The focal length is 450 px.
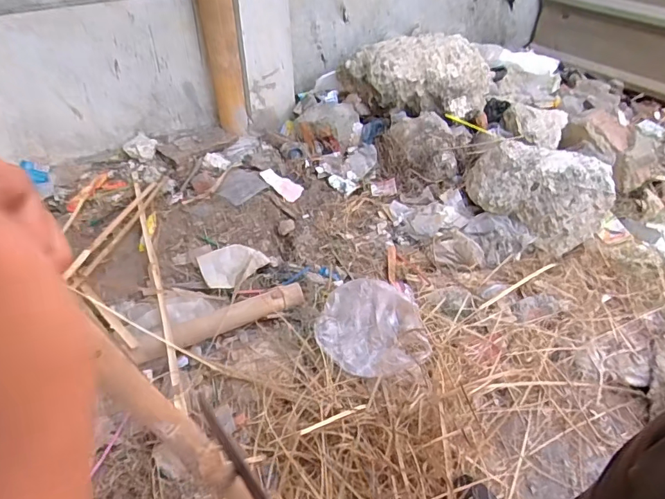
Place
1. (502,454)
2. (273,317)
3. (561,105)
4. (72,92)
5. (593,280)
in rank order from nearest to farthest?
1. (502,454)
2. (273,317)
3. (593,280)
4. (72,92)
5. (561,105)

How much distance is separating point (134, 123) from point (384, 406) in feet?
3.483

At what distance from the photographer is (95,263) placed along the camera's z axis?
1036 mm

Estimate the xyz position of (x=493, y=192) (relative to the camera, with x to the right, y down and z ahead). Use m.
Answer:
(0.410, -0.144, 1.122)

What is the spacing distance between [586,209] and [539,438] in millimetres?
541

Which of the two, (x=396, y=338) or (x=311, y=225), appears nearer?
(x=396, y=338)

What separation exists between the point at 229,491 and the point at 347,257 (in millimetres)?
701

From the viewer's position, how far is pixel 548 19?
5.990ft

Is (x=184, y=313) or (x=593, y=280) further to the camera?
(x=593, y=280)

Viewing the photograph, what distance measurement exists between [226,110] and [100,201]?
1.487ft

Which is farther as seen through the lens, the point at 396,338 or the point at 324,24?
the point at 324,24

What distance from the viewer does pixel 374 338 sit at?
869mm

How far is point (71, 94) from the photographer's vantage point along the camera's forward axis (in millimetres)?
1203

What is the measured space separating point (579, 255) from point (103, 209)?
1229 millimetres

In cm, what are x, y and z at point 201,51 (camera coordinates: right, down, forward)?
(-36.6, -55.7, 130.8)

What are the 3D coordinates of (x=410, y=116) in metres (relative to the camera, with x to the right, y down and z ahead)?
(0.245, -0.412, 1.389)

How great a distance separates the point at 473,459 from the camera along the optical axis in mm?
727

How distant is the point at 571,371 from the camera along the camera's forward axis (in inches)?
34.36

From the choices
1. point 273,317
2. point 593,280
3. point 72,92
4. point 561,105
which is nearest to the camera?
point 273,317

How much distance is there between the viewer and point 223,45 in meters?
1.279

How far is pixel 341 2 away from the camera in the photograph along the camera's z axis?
1.451 m

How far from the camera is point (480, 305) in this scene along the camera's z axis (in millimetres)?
970

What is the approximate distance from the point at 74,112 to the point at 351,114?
0.756 meters
